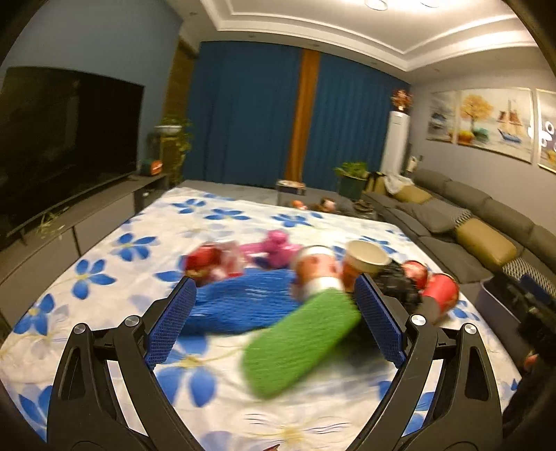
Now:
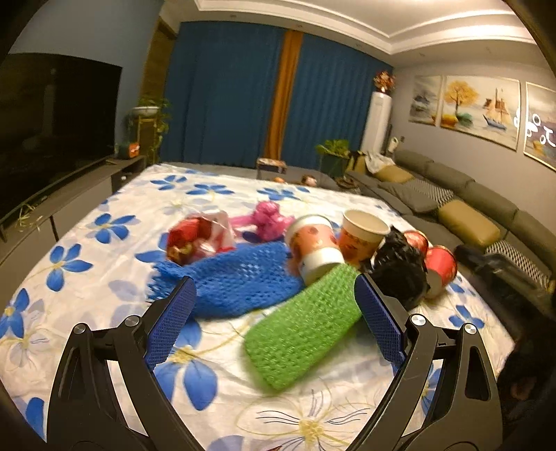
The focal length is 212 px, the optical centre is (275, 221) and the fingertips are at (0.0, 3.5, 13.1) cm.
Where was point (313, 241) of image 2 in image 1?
[314, 270]
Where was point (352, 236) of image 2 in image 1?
[351, 266]
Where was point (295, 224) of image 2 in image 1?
[300, 253]
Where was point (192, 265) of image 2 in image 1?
[204, 287]
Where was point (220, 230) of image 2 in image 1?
[231, 258]
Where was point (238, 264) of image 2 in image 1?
[245, 288]
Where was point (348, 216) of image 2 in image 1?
[350, 247]
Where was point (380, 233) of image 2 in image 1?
[379, 265]
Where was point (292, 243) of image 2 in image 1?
[296, 270]
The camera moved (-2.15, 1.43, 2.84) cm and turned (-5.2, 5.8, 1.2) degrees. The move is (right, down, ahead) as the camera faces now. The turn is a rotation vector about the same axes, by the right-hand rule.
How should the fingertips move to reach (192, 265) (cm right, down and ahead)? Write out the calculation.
Same point in image 1: (204, 287)
Lens distortion: small
Corrected for the turn = (204, 287) rotated by (5.2, -5.8, -1.2) degrees = (183, 270)
Shift in x = 183 − 192 = -9 px, too small to triangulate
Depth ≈ 19.1 cm
Right of the camera ≈ -8.1 cm
Down from the camera ≈ 4.3 cm
From the fingertips = (right, down, depth) − fingertips = (-8.1, 4.3, 19.1) − (0.0, 3.5, 13.1) = (-8.1, 0.8, 6.0) cm
If I closed now, would that point be between the fingertips? no
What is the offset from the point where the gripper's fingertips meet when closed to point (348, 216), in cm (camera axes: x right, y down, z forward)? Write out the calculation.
Same point in image 1: (350, 247)
Lens distortion: small
Corrected for the turn = (350, 247) rotated by (5.2, -5.8, -1.2) degrees = (327, 226)
Shift in x = 327 − 348 = -21 px
Pixels from centre = 327 − 275 = 52 px
Depth = (focal length × move right − pixels from centre × move ahead) / shift = (212 × (-2.15) − 52 × 2.84) / (-21) = (-455.8 − 147.68) / (-21) = -603.48 / (-21) = 28.7 cm
Right of the camera ≈ 10.3 cm
Down from the camera ≈ -0.7 cm
From the fingertips = (right, down, depth) − fingertips = (10.3, -0.7, 28.7) − (0.0, 3.5, 13.1) = (10.3, -4.2, 15.6) cm
If I closed now, would that point be between the fingertips? no
